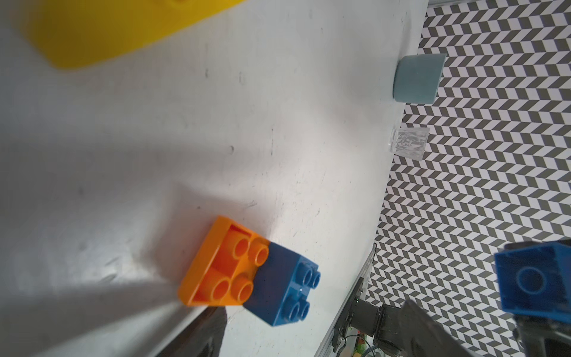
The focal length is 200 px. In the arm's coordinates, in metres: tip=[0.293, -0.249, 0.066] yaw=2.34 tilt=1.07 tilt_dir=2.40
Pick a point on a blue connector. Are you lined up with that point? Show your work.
Blue connector: at (534, 269)
Spot straight below the gripper: (277, 290)
Gap right in the image ≈ 0.067 m
Gap up in the image ≈ 0.009 m
Image right, in the arm's axes = (cos(yaw), sin(yaw)) = (cos(2.34), sin(2.34)) = (-0.696, 0.718)
Image up, in the arm's axes = (-sin(yaw), cos(yaw)) = (-0.718, -0.696)
Move = gap right * image right + gap up * image up = 0.067 * (-0.696, 0.718) + 0.009 * (-0.718, -0.696) = (-0.053, 0.042) m
New position = tip + move = (0.293, -0.249) + (-0.053, 0.042) = (0.240, -0.207) m
Length of the move = sqrt((-0.053)^2 + 0.042^2) = 0.068 m
Lined up (within 0.02 m)? 0.068 >= 0.02, so no
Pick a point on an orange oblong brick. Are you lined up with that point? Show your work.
Orange oblong brick: at (217, 283)
Spot straight below the gripper: (277, 290)
Gap right in the image ≈ -0.021 m
Gap up in the image ≈ 0.019 m
Image right, in the arm's axes = (cos(yaw), sin(yaw)) = (cos(2.34), sin(2.34)) = (-0.696, 0.718)
Image up, in the arm's axes = (-sin(yaw), cos(yaw)) = (-0.718, -0.696)
Move = gap right * image right + gap up * image up = -0.021 * (-0.696, 0.718) + 0.019 * (-0.718, -0.696) = (0.001, -0.028) m
New position = tip + move = (0.293, -0.249) + (0.001, -0.028) = (0.294, -0.277) m
Length of the move = sqrt(0.001^2 + (-0.028)^2) = 0.028 m
Lined up (within 0.02 m)? 0.028 >= 0.02, so no
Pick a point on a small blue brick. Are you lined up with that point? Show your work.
Small blue brick: at (288, 275)
Spot straight below the gripper: (277, 290)
Gap right in the image ≈ 0.008 m
Gap up in the image ≈ 0.005 m
Image right, in the arm's axes = (cos(yaw), sin(yaw)) = (cos(2.34), sin(2.34)) = (-0.696, 0.718)
Image up, in the arm's axes = (-sin(yaw), cos(yaw)) = (-0.718, -0.696)
Move = gap right * image right + gap up * image up = 0.008 * (-0.696, 0.718) + 0.005 * (-0.718, -0.696) = (-0.009, 0.002) m
New position = tip + move = (0.293, -0.249) + (-0.009, 0.002) = (0.284, -0.247) m
Length of the move = sqrt((-0.009)^2 + 0.002^2) = 0.009 m
Lined up (within 0.02 m)? 0.009 < 0.02, so yes
